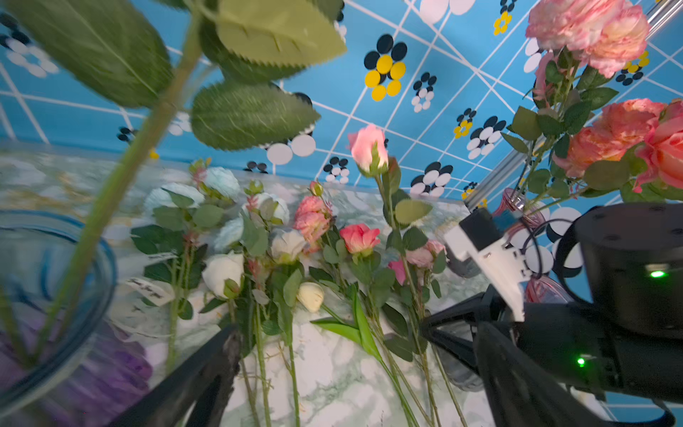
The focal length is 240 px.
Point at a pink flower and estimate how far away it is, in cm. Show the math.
Location: (359, 237)
Endpoints: (344, 240), (379, 240)
Size in the image = 379 − 344 = 35 px
True size ≈ 7.5 cm
Distance from the camera = focal length × true size ÷ size in the image = 240 × 7.5 ÷ 35 = 51.4 cm
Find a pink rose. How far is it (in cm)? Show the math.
Location: (368, 138)
Endpoints: (352, 154), (385, 147)
Size in the image = √((385 − 352)² + (154 − 147)²) = 34 px
True size ≈ 4.3 cm
Distance from the camera = focal length × true size ÷ size in the image = 240 × 4.3 ÷ 34 = 30.4 cm
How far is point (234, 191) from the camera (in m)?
0.422
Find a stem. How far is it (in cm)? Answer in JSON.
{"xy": [155, 126], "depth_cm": 9.9}
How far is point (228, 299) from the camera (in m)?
0.330
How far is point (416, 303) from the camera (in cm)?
47.3
